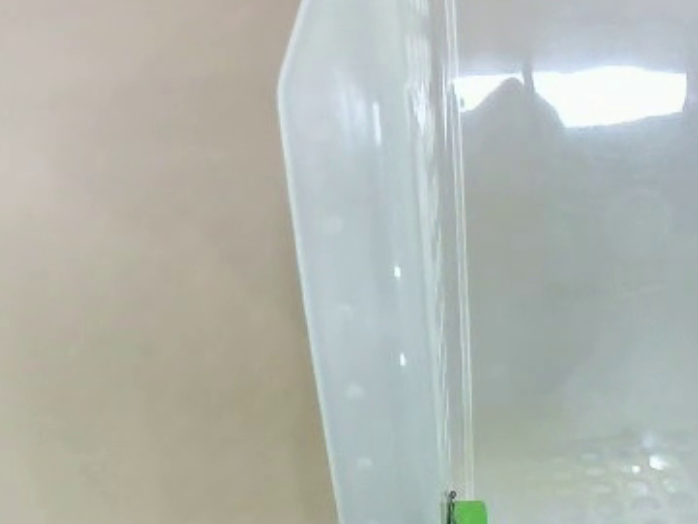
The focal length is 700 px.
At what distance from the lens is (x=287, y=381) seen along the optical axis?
0.658 feet

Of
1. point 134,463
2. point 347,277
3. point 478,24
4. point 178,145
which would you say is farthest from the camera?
point 134,463

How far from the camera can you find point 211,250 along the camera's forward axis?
19.1cm

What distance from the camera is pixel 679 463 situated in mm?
188

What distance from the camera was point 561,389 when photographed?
0.185m

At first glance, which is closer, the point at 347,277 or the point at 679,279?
the point at 347,277

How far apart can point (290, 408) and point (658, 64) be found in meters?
0.139

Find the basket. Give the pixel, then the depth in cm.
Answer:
(381, 310), 7.7 cm

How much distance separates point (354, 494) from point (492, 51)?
117 mm

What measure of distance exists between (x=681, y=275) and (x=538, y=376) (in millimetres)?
48

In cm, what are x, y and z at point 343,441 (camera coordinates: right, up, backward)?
(-0.1, -2.1, -8.0)

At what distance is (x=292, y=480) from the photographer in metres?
0.212

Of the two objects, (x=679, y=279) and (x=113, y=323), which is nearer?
(x=679, y=279)

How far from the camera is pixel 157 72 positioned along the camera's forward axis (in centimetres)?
17.7

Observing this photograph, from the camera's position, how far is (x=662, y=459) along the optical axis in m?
0.188

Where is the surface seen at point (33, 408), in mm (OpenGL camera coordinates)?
(-110, -48, -223)

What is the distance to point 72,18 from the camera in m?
0.177

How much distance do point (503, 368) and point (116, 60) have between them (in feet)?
0.442
